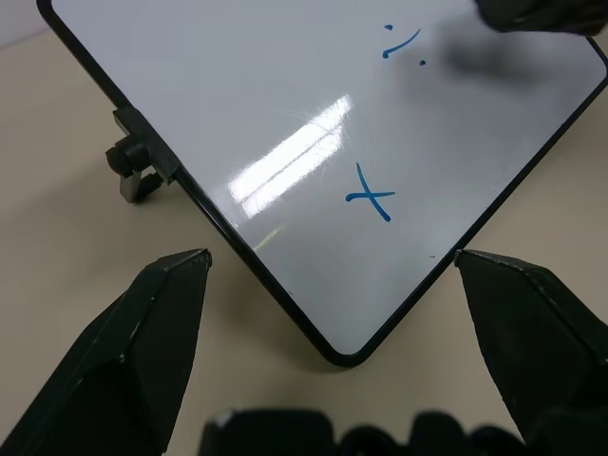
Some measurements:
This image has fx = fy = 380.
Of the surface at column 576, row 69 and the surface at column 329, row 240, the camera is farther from the surface at column 576, row 69.
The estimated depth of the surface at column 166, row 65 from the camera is 15.9 cm.
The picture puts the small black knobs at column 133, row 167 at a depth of 14.5 cm.
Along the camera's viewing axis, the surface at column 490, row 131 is 20.9 cm out.
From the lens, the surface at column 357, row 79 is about 18.7 cm away.
